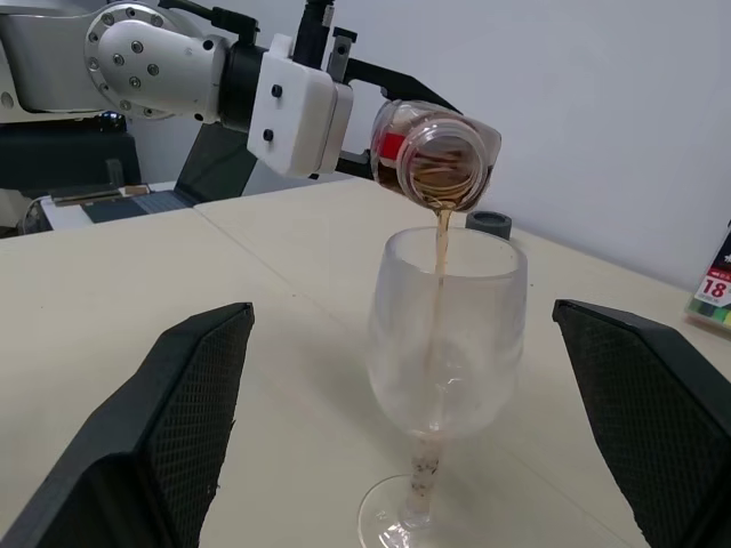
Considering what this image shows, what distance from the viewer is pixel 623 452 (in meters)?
0.077

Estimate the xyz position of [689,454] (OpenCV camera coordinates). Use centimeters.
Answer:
(4.7, 2.6, 6.3)

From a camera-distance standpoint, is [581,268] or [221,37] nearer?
[221,37]

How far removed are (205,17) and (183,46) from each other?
2.6 centimetres

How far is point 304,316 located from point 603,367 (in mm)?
372

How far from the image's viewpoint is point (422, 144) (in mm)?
190

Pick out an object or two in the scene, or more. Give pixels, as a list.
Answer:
- glass (444, 344)

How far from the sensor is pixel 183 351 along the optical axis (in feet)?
0.235

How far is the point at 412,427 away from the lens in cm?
20.1

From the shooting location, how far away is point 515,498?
27.2 centimetres

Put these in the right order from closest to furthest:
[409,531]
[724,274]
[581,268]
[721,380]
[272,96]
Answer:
[721,380] → [272,96] → [409,531] → [724,274] → [581,268]

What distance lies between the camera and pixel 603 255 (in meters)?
0.606

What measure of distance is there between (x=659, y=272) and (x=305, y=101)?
55.3cm

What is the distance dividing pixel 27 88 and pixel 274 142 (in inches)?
5.52

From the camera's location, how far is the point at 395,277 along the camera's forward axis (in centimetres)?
18.3

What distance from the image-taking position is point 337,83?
0.620ft

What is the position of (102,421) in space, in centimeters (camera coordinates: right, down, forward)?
(-3.5, 2.0, 5.9)

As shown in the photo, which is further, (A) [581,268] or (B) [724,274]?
(A) [581,268]
